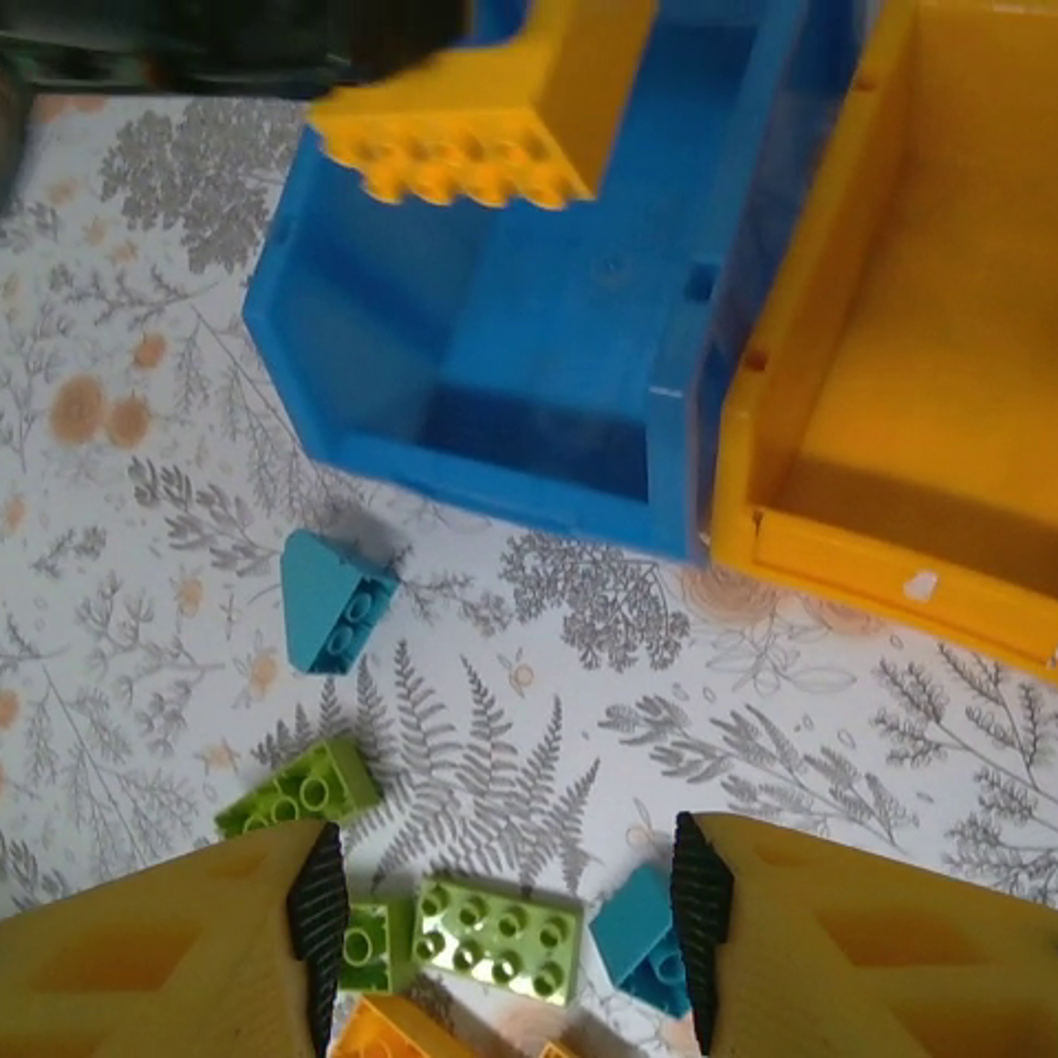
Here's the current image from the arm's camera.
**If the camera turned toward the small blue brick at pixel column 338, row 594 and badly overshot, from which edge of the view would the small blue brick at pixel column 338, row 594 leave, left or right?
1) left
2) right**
2

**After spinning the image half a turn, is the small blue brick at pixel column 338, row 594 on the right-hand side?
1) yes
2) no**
1

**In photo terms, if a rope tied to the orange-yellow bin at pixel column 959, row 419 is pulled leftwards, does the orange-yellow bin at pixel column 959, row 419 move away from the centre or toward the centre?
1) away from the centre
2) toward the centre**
2

